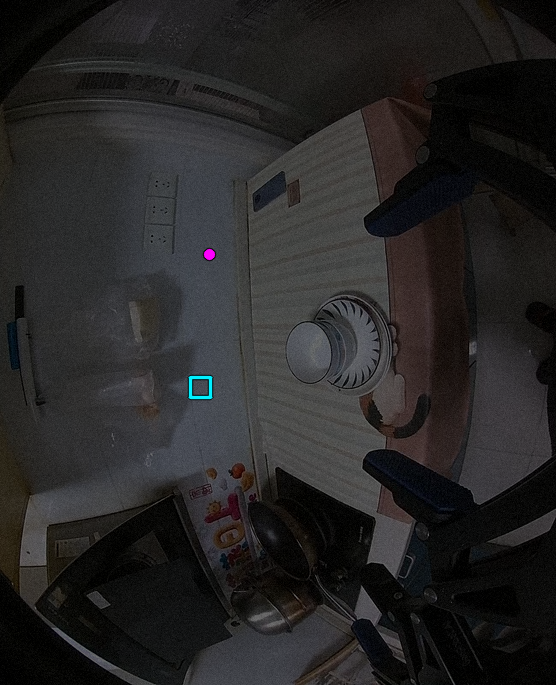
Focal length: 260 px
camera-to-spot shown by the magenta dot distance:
29.4 inches
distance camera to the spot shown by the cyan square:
29.5 inches
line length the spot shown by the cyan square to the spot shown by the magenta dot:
15.8 inches
